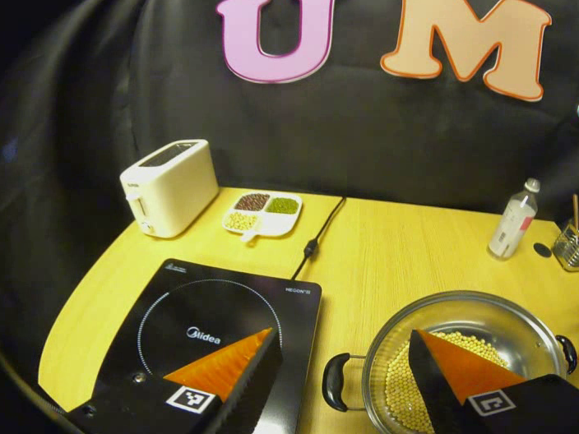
(1) Find the depth of point (428, 210). In centimetres, please. Format: JSON
Solution: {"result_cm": 55.1}
(2) distance the cream toaster at (170, 187) and the round desk at (387, 255)
In centimetres, please. Format: JSON
Solution: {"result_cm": 44.4}
(3) What's the depth of the cream toaster at (170, 187) in this frame? In centimetres, please. Format: JSON
Solution: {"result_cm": 48.9}
(4) what depth is the round desk at (387, 255) at
In centimetres, please. Format: JSON
Solution: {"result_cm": 44.5}
(5) How far from the camera would you say point (284, 400) is? In centimetres, please. Format: JSON
Solution: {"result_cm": 21.6}
(6) Depth to point (251, 244), please. In centimetres, please. Format: JSON
Solution: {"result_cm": 50.6}
(7) If I drew a straight line from point (353, 268) to the steel pot at (514, 336), how long would it be? In centimetres, please. Format: JSON
Solution: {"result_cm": 28.7}
